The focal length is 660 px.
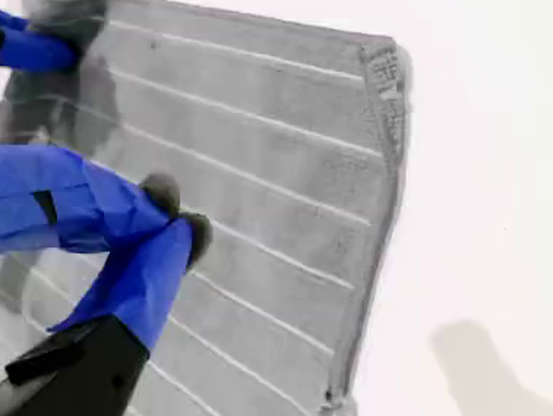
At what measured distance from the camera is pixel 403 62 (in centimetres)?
22.4

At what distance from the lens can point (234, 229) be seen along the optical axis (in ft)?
0.92

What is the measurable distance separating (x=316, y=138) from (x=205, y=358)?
0.360 feet

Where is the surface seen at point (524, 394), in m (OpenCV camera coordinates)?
(0.073, 0.054, 0.205)

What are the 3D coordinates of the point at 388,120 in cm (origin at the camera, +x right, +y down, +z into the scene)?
(3.8, -3.0, 22.8)

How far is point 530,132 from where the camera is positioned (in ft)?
0.66

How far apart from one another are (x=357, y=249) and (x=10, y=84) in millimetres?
261

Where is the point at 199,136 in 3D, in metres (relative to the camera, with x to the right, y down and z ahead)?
(-0.034, -0.031, 0.287)

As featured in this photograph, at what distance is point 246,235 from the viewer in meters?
0.28

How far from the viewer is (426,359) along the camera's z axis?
225mm

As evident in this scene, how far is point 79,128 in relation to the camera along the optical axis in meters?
0.34

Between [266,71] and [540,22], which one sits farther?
[266,71]

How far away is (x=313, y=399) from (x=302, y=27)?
0.456ft

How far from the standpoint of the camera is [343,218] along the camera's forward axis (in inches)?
9.62

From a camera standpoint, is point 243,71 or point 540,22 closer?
point 540,22

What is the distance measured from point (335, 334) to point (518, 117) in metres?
0.10

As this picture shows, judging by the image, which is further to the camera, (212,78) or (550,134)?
(212,78)

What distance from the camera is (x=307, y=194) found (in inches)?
9.97

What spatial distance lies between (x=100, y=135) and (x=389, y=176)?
0.17 meters

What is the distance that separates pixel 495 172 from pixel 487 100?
0.02 metres

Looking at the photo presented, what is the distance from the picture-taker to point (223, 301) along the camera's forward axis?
0.933 feet
